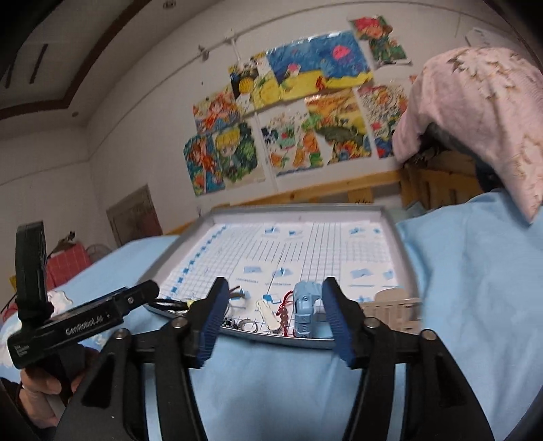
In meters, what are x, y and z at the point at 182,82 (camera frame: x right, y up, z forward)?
(-0.613, 0.987, 1.058)

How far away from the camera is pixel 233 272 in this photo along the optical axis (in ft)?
0.938

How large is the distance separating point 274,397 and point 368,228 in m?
0.286

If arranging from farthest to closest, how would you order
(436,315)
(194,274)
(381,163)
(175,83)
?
(175,83) > (381,163) > (194,274) > (436,315)

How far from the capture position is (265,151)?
1.056 meters

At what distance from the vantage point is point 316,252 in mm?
294

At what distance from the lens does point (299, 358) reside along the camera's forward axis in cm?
16.1

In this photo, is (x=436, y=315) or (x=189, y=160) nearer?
(x=436, y=315)

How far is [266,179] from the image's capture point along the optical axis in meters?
1.106

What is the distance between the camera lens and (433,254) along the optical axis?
0.662 feet

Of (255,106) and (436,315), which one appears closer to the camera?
(436,315)

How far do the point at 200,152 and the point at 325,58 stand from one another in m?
0.919

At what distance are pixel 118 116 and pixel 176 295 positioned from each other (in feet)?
6.647

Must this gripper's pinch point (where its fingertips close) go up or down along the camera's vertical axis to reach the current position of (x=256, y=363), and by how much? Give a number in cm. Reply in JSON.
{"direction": "down", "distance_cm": 8.8}

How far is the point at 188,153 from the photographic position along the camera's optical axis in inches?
47.50

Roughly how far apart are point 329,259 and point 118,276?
369 millimetres

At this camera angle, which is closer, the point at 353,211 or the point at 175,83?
the point at 353,211

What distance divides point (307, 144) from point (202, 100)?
2.372 ft

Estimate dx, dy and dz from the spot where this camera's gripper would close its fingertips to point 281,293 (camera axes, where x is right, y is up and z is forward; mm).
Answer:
(8, -39, 108)

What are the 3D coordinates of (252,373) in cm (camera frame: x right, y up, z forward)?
(-1.9, -13.0, 15.4)

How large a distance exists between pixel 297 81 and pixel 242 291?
1056mm

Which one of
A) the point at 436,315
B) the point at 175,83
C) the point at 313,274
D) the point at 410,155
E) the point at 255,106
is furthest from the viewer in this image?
the point at 175,83

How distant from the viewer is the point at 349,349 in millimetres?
65

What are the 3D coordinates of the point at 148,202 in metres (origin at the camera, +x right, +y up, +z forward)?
(-1.011, 0.216, 1.469)

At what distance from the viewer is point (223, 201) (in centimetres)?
123.5

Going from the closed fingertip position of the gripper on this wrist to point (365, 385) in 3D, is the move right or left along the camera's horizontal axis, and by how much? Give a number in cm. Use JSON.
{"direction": "right", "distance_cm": 2.6}

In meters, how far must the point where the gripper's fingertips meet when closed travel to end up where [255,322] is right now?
0.104
